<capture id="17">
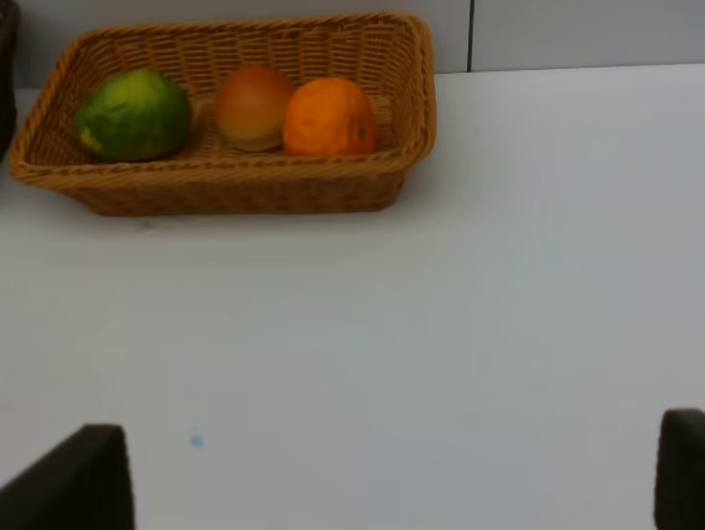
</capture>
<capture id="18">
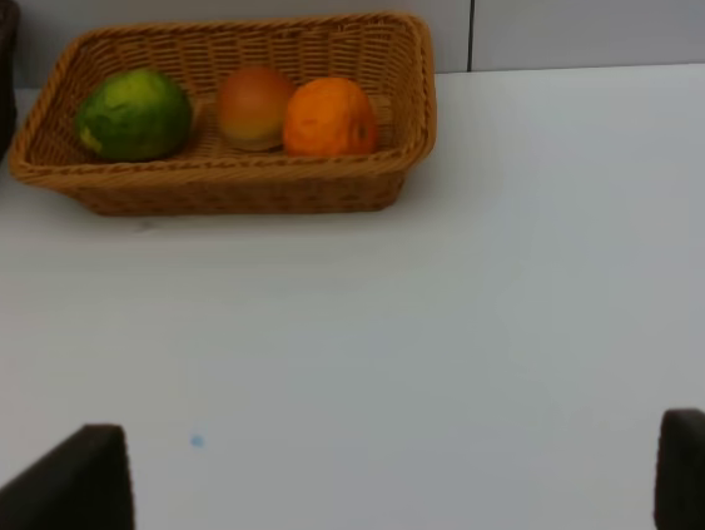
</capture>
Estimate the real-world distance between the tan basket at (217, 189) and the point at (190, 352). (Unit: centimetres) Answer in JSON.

{"estimate_cm": 12.4}

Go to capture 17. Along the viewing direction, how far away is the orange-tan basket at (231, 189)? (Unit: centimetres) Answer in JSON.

{"estimate_cm": 54.4}

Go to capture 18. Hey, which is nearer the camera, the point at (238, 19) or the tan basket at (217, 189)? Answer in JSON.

{"estimate": "tan basket at (217, 189)"}

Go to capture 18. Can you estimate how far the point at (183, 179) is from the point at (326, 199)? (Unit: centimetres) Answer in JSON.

{"estimate_cm": 10.5}

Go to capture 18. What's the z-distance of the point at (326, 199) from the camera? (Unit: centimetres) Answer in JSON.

{"estimate_cm": 55.8}

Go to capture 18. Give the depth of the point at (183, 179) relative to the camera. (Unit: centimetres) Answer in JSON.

{"estimate_cm": 51.6}

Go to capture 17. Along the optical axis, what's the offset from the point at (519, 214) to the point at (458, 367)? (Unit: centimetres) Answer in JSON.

{"estimate_cm": -9.6}

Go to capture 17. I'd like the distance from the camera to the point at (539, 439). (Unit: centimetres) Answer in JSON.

{"estimate_cm": 42.9}

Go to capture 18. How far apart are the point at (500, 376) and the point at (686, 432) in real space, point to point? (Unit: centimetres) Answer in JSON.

{"estimate_cm": 35.9}

